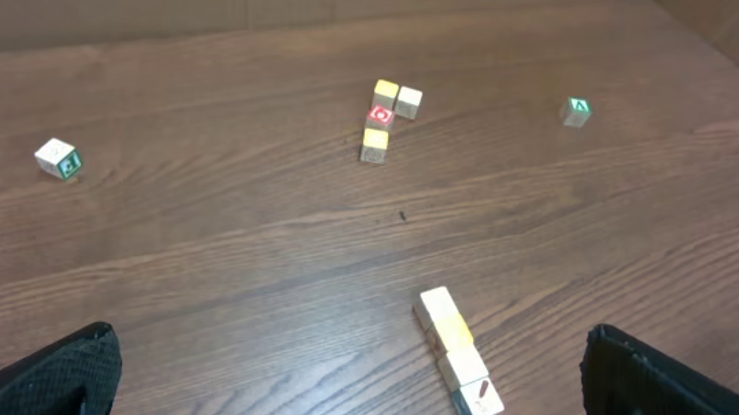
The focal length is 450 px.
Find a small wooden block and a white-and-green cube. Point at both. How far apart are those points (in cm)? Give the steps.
Small wooden block: pixel (477, 403), depth ~ 38.7 cm
White-and-green cube: pixel (58, 156), depth ~ 48.0 cm
Difference in the image plane ~ 48.2 cm
Depth difference = 48.0 - 38.7 = 9.3 cm
Total distance = sqrt(difference in the image plane**2 + depth difference**2) = sqrt(48.2**2 + 9.3**2) = 49.1 cm
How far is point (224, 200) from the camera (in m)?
0.511
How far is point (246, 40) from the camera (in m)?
0.695
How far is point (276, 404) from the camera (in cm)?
39.1
